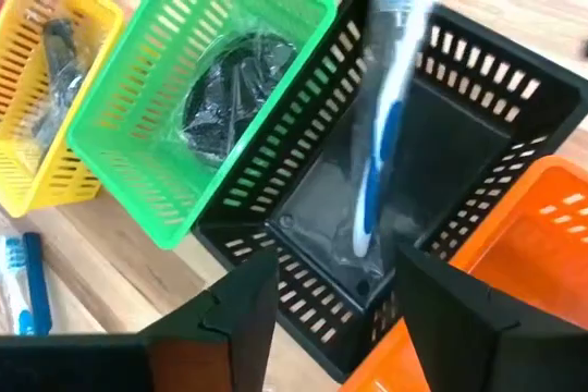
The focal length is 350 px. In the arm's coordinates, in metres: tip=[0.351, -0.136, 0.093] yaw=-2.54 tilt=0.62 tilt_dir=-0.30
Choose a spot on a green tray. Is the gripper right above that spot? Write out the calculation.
Green tray: pixel (162, 183)
Spot straight below the gripper: (398, 247)
Gap right in the image ≈ -0.146 m
Gap up in the image ≈ 0.041 m
Image right, in the arm's axes = (cos(yaw), sin(yaw)) = (cos(-2.54), sin(-2.54)) = (-0.824, -0.566)
Image up, in the arm's axes = (-sin(yaw), cos(yaw)) = (0.566, -0.824)
Move = gap right × image right + gap up × image up = -0.146 × (-0.824, -0.566) + 0.041 × (0.566, -0.824) = (0.144, 0.049) m
Target = tip + move = (0.351, -0.136) + (0.144, 0.049) = (0.495, -0.087) m
Distance to move = √(0.144² + 0.049²) = 0.152 m
Lined up (within 0.02 m)? 0.152 ≥ 0.02, so no
